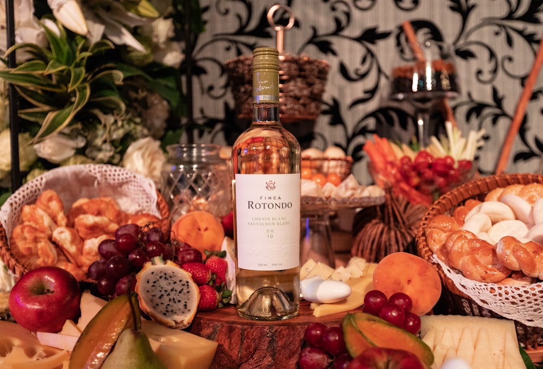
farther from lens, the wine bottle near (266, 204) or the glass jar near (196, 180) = glass jar
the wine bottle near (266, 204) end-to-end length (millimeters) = 288
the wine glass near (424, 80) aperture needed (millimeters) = 106
